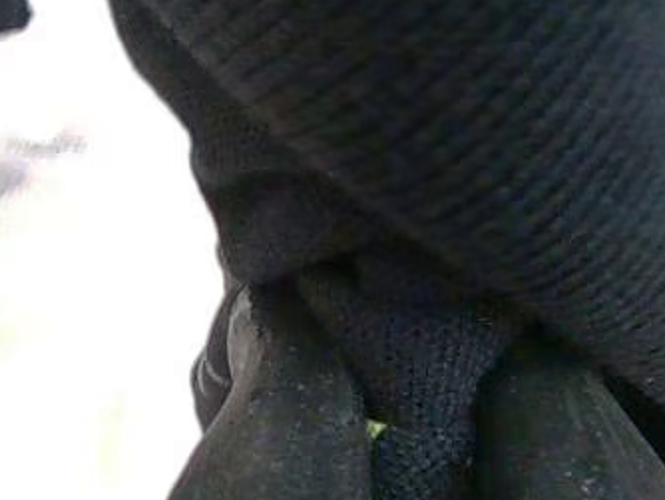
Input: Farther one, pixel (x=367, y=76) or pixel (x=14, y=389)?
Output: Pixel (x=14, y=389)
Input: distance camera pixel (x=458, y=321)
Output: 6.8 cm
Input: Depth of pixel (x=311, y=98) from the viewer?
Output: 5.7 cm
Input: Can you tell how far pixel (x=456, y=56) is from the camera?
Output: 5.4 cm
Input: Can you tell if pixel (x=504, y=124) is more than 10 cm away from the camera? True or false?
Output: False
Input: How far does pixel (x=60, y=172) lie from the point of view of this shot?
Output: 81.6 cm
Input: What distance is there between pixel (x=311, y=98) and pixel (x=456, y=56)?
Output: 1.1 cm
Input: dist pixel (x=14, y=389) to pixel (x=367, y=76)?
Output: 76.1 cm
